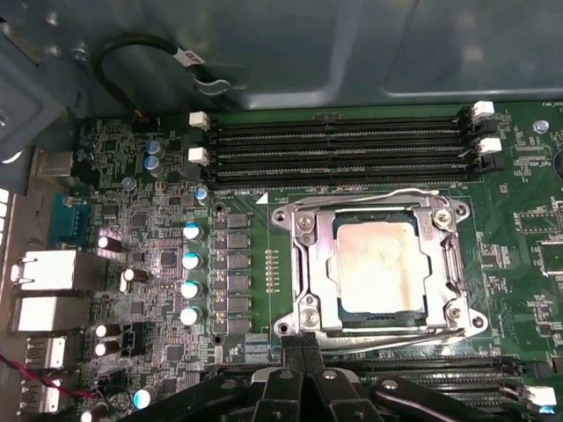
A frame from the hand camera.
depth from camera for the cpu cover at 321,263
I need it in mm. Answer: 170 mm.
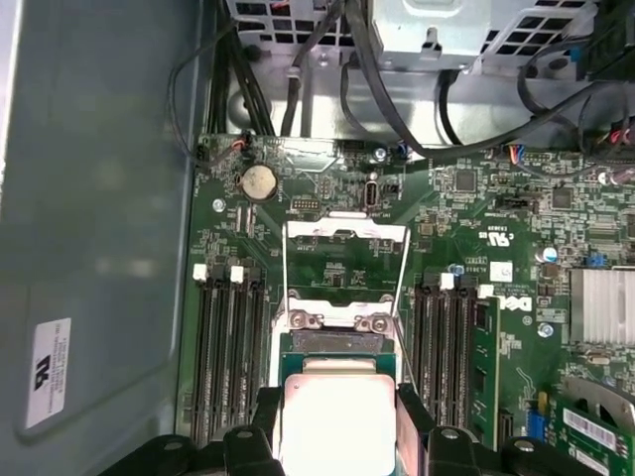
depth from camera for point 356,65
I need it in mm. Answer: 254 mm.
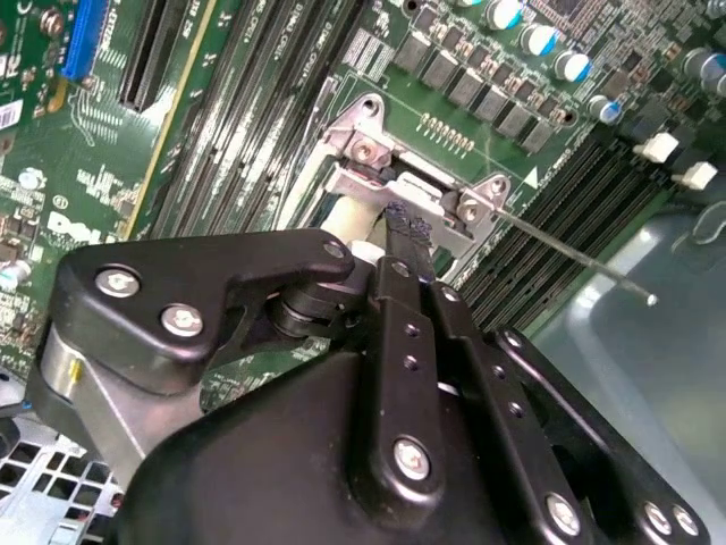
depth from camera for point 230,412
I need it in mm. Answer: 64 mm.
